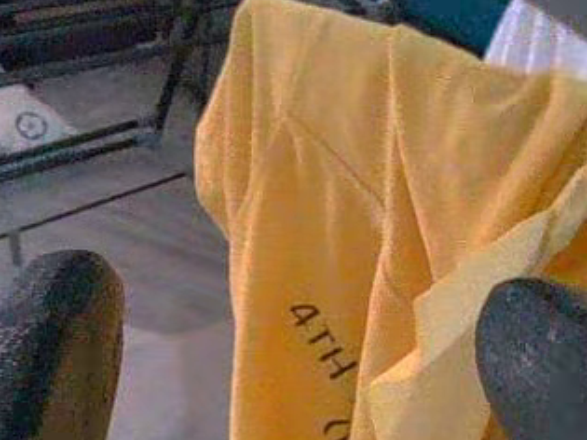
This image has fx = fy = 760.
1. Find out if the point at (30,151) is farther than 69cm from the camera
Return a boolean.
true
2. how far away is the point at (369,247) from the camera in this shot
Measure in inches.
10.8in
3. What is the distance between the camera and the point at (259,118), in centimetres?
29.0cm
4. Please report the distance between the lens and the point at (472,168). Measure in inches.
8.9in
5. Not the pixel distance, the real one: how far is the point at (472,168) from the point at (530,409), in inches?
5.7in
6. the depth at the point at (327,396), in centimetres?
31.1cm
